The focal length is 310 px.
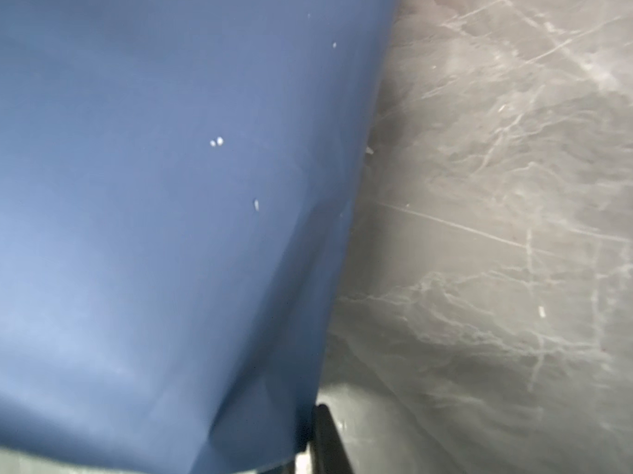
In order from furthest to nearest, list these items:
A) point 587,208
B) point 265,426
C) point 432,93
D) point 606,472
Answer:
point 432,93 → point 587,208 → point 606,472 → point 265,426

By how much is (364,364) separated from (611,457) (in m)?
0.087

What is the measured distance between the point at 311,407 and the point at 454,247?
0.091 m

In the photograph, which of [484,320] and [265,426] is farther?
[484,320]

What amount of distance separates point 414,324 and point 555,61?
0.435ft

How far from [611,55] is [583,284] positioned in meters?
0.099

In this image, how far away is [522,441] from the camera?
0.116 metres

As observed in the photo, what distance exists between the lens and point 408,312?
13.7 centimetres

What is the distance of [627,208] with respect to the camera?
0.128m

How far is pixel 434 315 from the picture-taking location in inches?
5.29

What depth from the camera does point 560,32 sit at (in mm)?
154

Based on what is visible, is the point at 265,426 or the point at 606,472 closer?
the point at 265,426

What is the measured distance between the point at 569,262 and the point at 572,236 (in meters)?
0.010

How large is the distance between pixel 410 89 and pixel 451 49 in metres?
0.028

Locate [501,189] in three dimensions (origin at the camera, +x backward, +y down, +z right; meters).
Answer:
(-0.141, -0.020, 0.081)

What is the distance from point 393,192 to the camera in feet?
0.501

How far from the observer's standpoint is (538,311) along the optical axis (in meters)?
0.126

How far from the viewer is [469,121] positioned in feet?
0.501

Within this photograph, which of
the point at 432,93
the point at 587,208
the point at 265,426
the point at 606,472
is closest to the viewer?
the point at 265,426

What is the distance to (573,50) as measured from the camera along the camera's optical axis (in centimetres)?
15.0

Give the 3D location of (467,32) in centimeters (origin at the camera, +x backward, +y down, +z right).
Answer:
(-16.6, -9.9, 7.7)

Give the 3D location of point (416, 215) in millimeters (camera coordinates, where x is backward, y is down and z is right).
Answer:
(-147, -9, 47)
